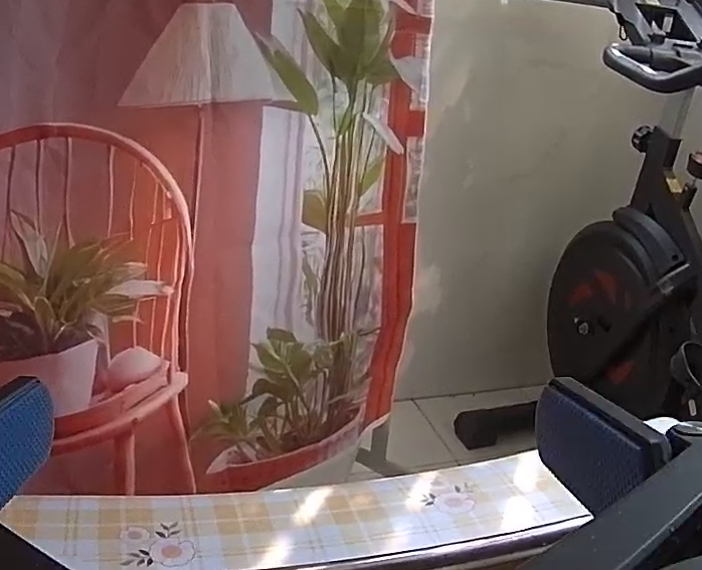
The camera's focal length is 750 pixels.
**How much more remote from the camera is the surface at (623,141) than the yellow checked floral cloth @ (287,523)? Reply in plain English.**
The surface at (623,141) is farther by 109 cm.

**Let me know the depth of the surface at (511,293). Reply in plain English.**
That's 181 cm.

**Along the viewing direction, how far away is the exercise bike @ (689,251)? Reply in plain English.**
The exercise bike @ (689,251) sits about 131 cm away.

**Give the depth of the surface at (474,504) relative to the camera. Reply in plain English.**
69 cm from the camera.

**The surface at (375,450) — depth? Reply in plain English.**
Looks like 142 cm.

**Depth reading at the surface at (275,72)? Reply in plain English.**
That's 93 cm.

